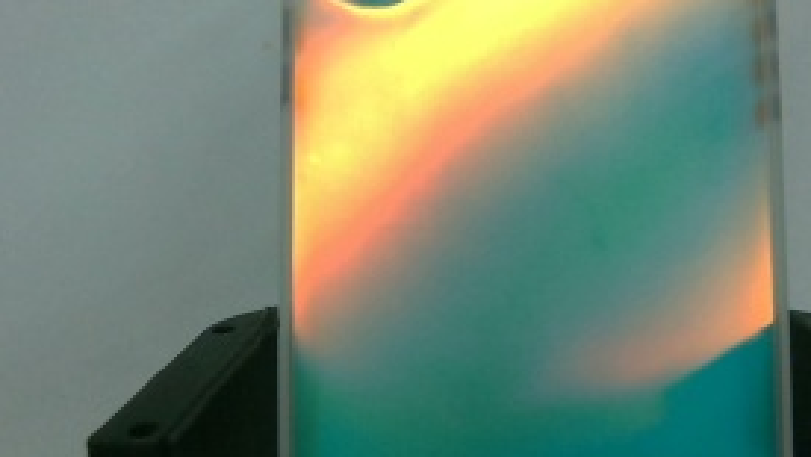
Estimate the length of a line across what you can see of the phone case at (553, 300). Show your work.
True span ≈ 6.1 cm
Edge pixels: (287, 300), (777, 300)
Apparent span = 777 - 287 = 490 px
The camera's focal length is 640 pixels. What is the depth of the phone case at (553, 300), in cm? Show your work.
Distance from the camera = focal length * true span / apparent span = 640 * 6.1 / 490 = 8.0 cm
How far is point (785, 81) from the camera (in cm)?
17.2
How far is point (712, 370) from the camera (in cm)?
7.8
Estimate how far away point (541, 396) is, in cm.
7.7
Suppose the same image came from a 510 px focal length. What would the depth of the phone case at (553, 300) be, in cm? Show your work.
Distance from the camera = focal length * true span / apparent span = 510 * 6.1 / 490 = 6.3 cm
